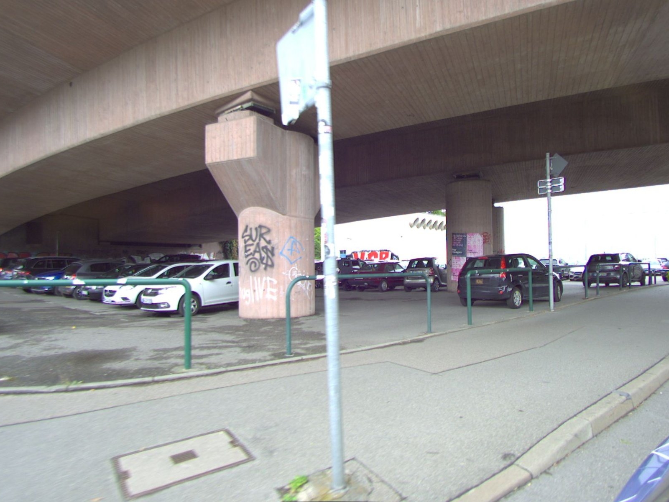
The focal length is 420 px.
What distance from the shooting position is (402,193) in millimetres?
22479

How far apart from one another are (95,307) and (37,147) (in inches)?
213

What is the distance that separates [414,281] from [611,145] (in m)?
9.17

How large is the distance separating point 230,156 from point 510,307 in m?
7.86

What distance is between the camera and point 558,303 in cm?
1126

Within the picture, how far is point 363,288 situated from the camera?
2079 cm

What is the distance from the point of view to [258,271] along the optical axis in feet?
33.1

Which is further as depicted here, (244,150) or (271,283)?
(271,283)

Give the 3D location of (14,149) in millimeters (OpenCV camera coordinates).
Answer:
(-11310, -3425, 14548)

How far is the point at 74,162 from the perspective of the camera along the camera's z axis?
1399cm

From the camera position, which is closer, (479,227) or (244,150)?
(244,150)

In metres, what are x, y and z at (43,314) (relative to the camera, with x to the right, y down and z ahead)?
(-7.91, 1.65, 11.27)

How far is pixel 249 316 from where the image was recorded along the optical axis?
33.4ft

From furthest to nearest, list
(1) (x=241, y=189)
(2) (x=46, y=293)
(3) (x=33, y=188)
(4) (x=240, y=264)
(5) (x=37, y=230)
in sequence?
1. (5) (x=37, y=230)
2. (2) (x=46, y=293)
3. (3) (x=33, y=188)
4. (4) (x=240, y=264)
5. (1) (x=241, y=189)

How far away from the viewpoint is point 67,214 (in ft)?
125

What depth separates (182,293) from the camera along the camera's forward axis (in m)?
11.4

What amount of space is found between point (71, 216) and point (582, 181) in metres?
40.8

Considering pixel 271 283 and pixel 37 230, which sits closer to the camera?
pixel 271 283

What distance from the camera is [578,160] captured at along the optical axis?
17411mm

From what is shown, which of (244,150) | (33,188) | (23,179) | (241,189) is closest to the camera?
(244,150)

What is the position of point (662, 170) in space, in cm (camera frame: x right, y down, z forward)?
(1554, -366, 1969)

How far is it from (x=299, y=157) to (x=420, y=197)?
14.6 meters

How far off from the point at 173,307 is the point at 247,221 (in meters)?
3.22
